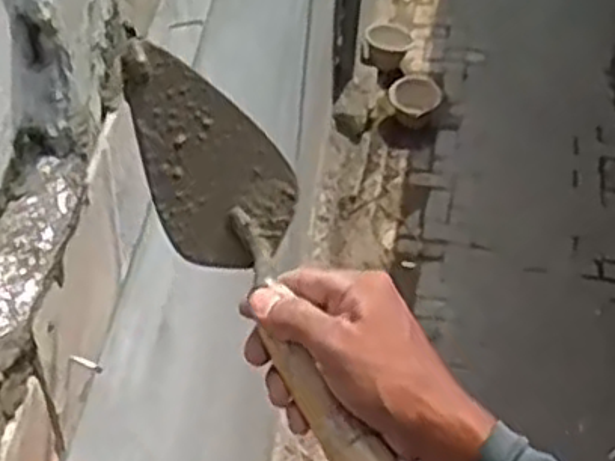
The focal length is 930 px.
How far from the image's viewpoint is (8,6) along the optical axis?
591 millimetres

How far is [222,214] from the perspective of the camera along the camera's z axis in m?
0.597

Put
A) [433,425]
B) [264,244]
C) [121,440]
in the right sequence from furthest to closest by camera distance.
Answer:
1. [121,440]
2. [264,244]
3. [433,425]

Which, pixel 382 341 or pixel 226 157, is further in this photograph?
pixel 226 157

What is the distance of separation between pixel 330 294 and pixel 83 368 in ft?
0.862

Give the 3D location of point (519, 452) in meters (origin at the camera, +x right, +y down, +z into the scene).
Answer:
(0.107, 0.113, 0.479)

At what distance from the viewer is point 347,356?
19.01 inches

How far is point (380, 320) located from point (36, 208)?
0.894 ft

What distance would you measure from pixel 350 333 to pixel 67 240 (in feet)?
0.824

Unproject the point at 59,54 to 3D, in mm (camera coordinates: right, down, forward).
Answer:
(-172, -122, 644)

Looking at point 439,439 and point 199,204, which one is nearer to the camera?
point 439,439

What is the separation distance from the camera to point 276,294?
1.735ft

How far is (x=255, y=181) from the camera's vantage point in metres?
0.592

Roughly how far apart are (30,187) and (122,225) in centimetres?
16.2

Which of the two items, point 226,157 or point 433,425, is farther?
point 226,157

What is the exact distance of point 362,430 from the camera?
507mm

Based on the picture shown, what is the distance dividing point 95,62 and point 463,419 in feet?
1.321

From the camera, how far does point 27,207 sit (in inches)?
24.90

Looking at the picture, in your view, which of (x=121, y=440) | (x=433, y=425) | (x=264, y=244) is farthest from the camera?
(x=121, y=440)

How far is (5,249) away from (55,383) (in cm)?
11.0

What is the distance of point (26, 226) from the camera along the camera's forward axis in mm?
624

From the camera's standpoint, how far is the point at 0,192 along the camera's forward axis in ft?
2.010

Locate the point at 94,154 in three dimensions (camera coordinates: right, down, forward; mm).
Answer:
(-159, -57, 690)
